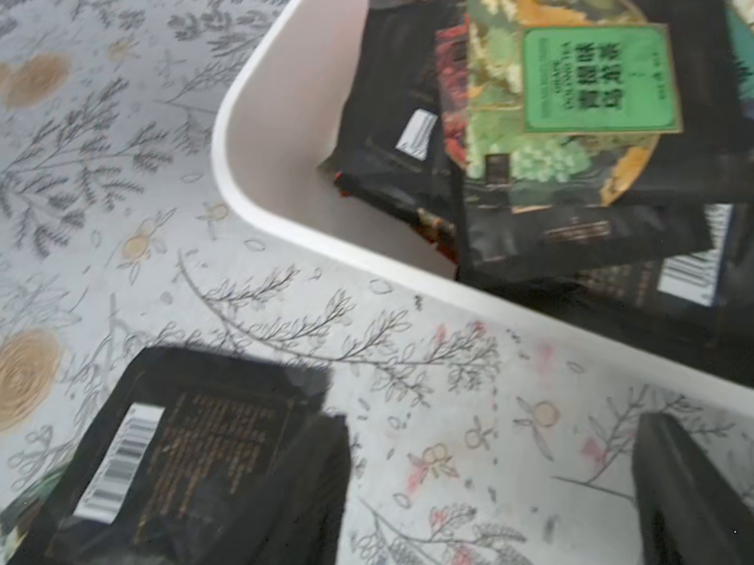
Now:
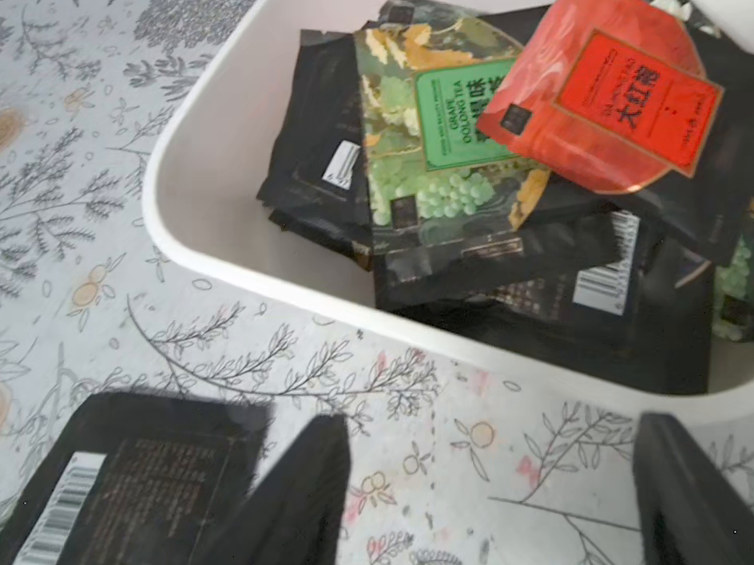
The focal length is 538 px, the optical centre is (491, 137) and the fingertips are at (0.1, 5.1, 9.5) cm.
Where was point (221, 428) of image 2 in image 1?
[279, 390]
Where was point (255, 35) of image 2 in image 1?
out of view
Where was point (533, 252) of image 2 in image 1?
[620, 235]
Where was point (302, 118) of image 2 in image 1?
[372, 83]
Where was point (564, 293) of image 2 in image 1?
[649, 280]
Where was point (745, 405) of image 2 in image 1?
out of view
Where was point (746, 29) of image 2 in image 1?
out of view
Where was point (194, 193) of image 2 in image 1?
[259, 150]
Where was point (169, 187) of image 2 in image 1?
[237, 141]
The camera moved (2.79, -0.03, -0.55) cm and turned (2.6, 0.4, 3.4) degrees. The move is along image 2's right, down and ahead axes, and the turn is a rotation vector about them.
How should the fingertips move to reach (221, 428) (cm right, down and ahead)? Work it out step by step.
In image 1: (279, 390)
Lens distortion: small
Corrected for the turn = (279, 390) rotated by (-2.6, -0.4, -3.4) degrees = (286, 434)
Disparity in x = 286 − 221 = 65 px
Pixels from centre = 286 − 491 = -205 px
Depth = (focal length × move right − pixels from centre × move ahead) / disparity = (538 × 2.79 − (-205) × (-0.55)) / 65 = (1501.02 − 112.75) / 65 = 1388.27 / 65 = 21.4 cm
Right of the camera ≈ -10.7 cm
Down from the camera ≈ 10.8 cm
From the fingertips = (right, down, depth) − fingertips = (-10.7, 10.8, 21.4) − (0.1, 5.1, 9.5) = (-10.8, 5.7, 11.9) cm
If I closed now, would that point be between the fingertips? no
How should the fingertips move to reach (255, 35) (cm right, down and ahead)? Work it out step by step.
In image 1: out of view, so can't triangulate
Depth ≈ 25.2 cm
Right of the camera ≈ -11.0 cm
Down from the camera ≈ -4.5 cm
From the fingertips = (right, down, depth) − fingertips = (-11.0, -4.5, 25.2) − (0.1, 5.1, 9.5) = (-11.1, -9.6, 15.7) cm
If I closed now, would that point be between the fingertips? no
